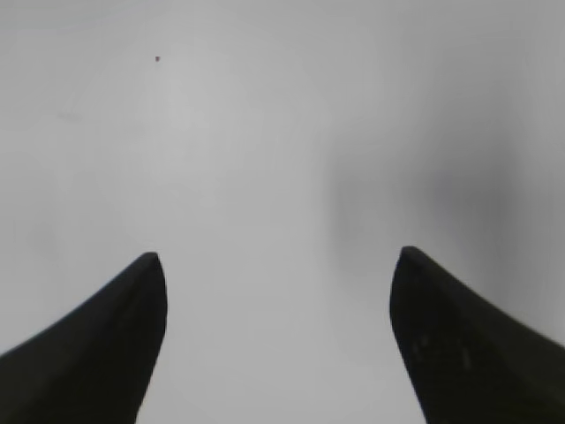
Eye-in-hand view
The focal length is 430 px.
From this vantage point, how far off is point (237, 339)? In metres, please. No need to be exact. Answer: About 0.34 m
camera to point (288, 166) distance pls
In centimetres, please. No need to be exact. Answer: About 31 cm
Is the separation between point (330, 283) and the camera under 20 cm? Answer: Nope
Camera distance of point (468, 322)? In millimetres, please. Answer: About 83 mm
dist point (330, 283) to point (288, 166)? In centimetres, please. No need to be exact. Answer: About 9 cm
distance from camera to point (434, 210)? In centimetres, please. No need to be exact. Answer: About 31 cm
